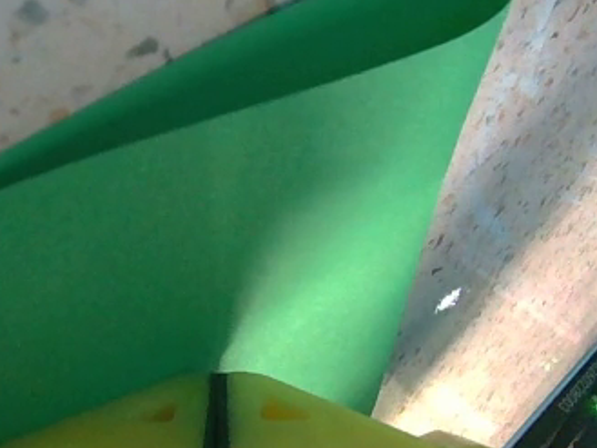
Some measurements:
[INFO] left/right shift for the paper at pixel [171, 240]: 0.4 centimetres to the left
[INFO] the paper at pixel [171, 240] vertical misalignment, end effector frame: 3.4 centimetres up
